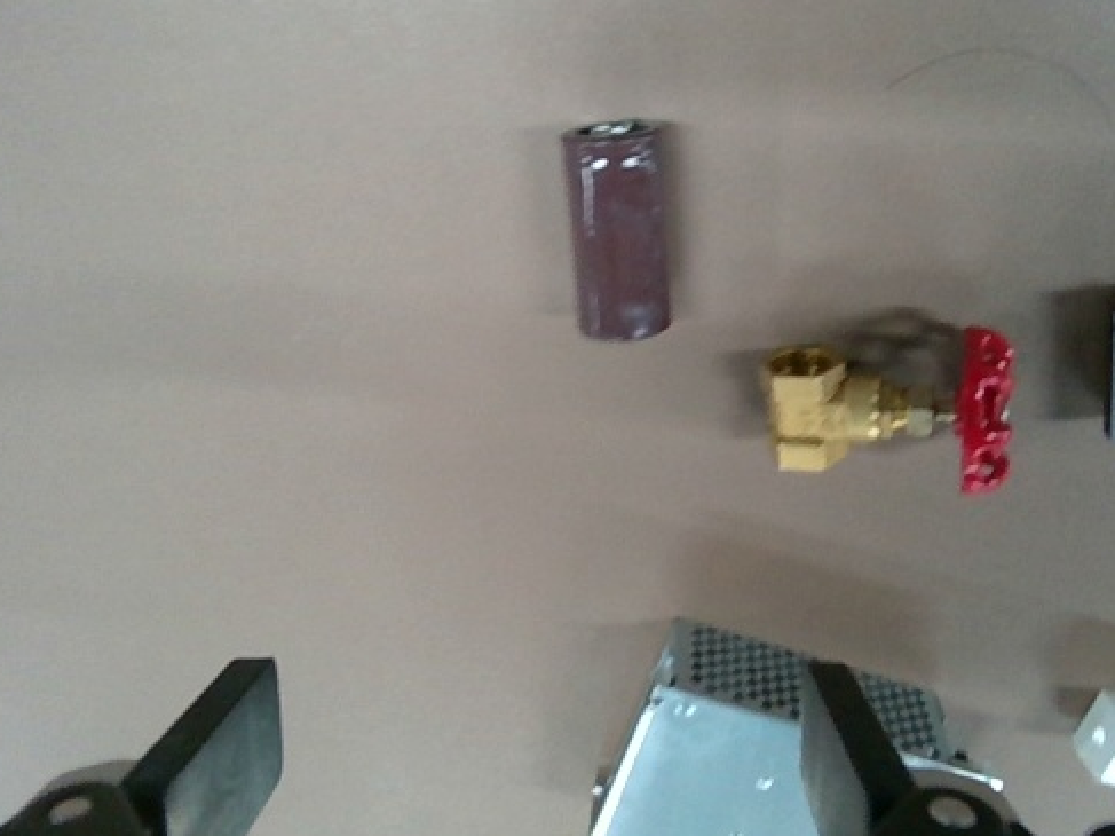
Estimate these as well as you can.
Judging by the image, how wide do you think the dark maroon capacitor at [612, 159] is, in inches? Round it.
1 in
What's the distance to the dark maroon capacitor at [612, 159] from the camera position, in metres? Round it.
0.25 m
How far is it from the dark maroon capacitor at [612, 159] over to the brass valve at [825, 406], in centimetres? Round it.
10 cm
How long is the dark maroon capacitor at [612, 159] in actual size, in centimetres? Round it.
6 cm
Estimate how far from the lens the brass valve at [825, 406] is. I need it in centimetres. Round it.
27 cm
